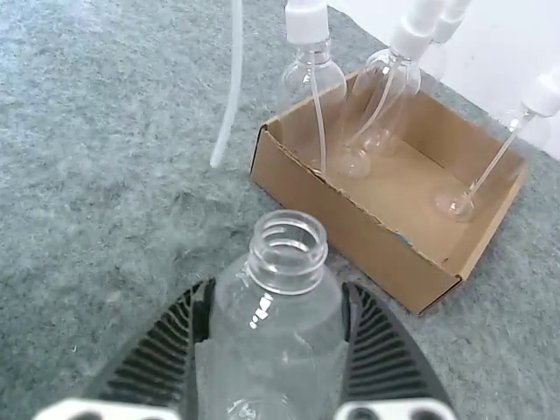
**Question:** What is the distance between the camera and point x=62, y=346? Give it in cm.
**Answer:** 21 cm.

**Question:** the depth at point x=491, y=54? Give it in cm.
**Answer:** 49 cm.

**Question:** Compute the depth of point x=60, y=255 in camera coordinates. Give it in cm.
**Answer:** 24 cm.

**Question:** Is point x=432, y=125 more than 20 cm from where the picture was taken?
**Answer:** Yes.

